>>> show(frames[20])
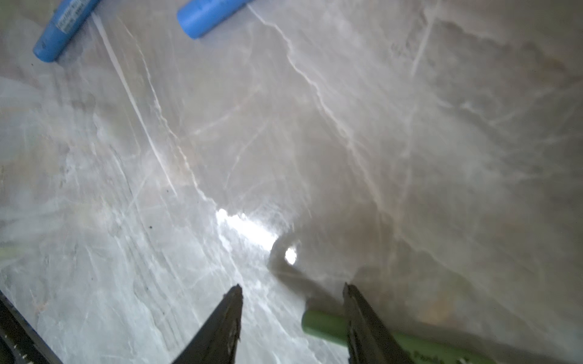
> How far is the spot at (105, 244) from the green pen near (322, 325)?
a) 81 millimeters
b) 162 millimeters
b
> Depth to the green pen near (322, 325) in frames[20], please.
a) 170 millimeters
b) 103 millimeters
b
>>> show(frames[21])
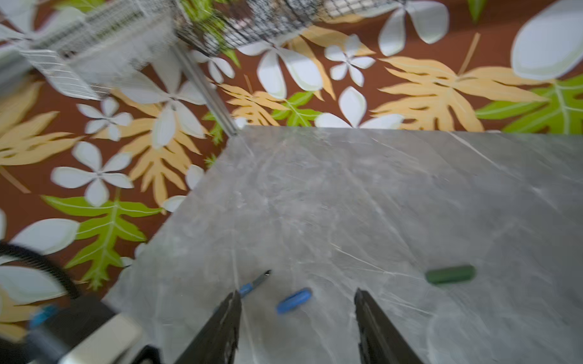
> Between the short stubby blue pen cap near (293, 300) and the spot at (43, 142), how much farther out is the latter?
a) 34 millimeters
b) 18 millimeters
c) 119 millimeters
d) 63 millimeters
c
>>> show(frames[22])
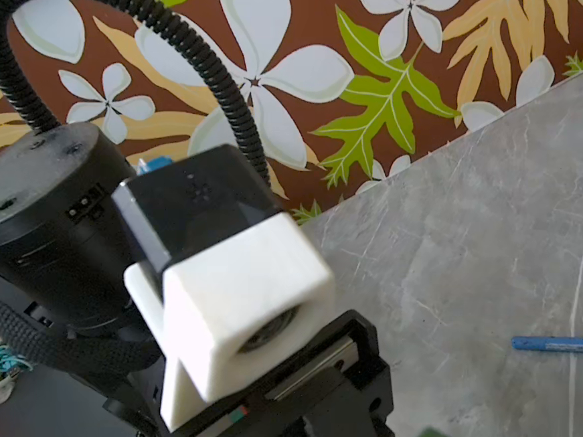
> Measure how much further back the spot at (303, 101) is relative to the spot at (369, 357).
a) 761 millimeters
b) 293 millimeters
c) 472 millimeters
c
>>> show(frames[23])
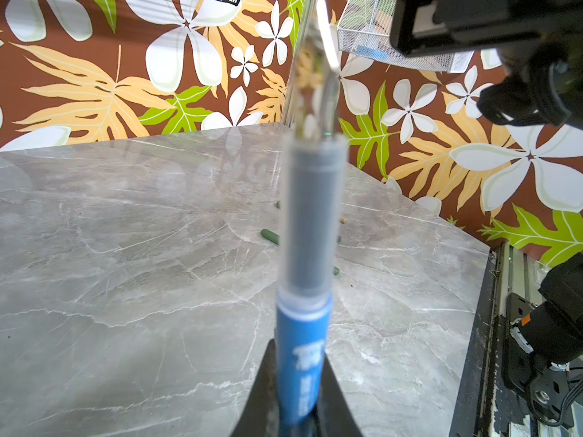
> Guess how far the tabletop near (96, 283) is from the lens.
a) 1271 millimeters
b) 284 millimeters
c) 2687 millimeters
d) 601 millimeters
b
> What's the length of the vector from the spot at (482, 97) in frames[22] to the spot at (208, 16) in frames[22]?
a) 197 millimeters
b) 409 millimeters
b
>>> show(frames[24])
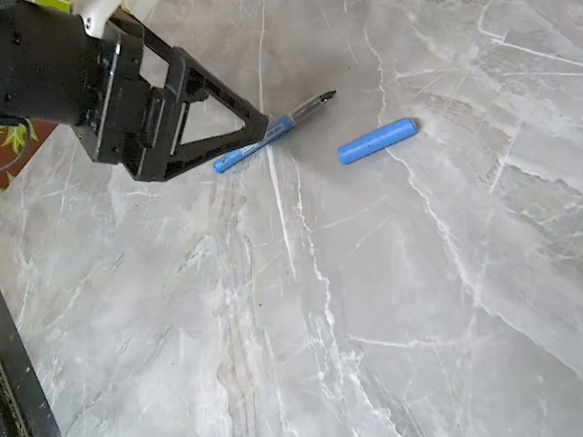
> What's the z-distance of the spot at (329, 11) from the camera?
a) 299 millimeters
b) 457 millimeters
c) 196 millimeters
b
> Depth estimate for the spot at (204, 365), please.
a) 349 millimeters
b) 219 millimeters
a
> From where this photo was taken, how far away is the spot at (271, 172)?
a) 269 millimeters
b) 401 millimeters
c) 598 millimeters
b
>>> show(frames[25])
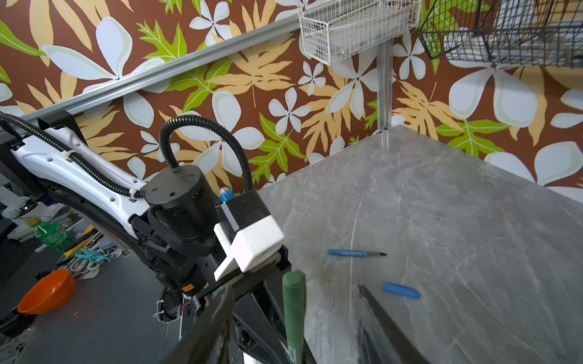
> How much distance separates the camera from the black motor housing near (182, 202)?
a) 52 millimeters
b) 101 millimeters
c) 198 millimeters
c
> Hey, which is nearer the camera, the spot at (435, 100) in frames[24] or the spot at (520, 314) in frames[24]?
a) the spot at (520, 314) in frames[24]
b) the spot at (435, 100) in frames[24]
a
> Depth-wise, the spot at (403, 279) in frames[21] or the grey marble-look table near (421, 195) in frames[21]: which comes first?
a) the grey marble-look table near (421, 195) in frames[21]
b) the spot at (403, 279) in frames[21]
b
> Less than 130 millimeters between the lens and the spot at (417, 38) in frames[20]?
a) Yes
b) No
a
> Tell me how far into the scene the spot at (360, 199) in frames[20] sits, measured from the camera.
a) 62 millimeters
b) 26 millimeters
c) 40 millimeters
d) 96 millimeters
d
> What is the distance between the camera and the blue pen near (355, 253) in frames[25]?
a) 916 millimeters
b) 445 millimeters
b
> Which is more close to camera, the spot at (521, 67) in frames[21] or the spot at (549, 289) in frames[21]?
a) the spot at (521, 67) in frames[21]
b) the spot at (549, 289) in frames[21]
b
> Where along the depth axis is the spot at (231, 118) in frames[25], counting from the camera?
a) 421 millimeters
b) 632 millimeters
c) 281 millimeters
b
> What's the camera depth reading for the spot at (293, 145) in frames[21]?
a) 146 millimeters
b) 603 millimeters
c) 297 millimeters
b
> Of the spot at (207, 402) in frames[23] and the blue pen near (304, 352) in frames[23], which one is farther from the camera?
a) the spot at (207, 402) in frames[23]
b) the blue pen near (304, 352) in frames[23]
a
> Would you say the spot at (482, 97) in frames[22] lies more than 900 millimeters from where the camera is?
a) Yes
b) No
b
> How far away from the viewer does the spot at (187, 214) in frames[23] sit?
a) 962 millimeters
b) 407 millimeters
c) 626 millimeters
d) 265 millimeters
b
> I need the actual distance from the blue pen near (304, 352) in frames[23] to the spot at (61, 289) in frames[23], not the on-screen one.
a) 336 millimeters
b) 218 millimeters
a
